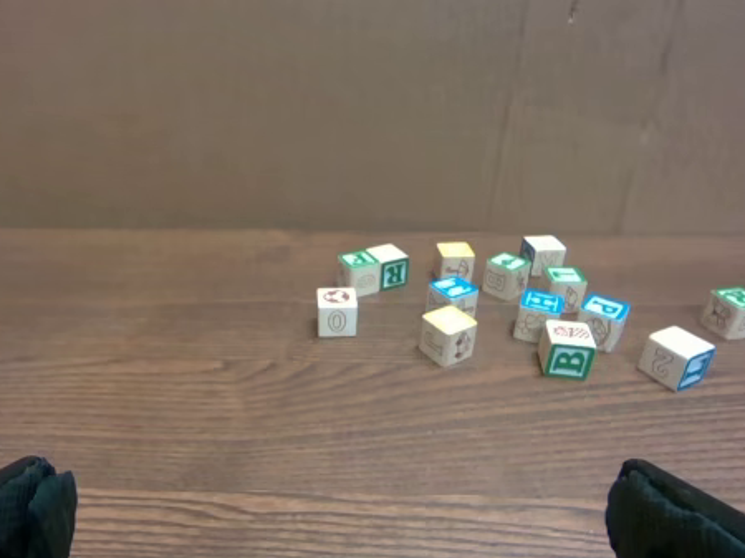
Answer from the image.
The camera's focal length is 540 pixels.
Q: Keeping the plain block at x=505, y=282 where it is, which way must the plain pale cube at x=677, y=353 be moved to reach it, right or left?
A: left
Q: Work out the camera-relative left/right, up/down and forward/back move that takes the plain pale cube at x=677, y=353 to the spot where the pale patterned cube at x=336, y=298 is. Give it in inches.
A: 9.1 to the left, 1.5 up and 2.5 forward
